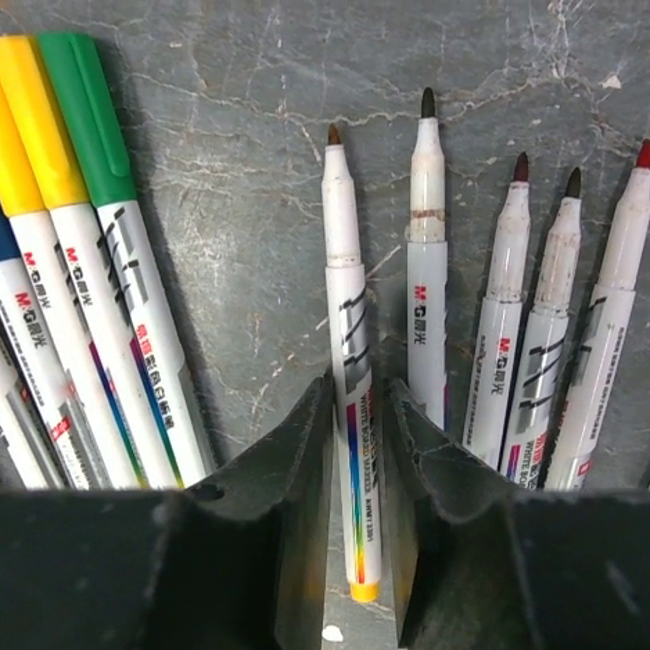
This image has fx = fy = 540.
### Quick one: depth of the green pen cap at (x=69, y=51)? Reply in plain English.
Somewhere near 123 mm.

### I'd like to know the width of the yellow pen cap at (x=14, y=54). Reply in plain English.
11 mm, roughly.

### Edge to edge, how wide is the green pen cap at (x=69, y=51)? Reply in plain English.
Maybe 11 mm.

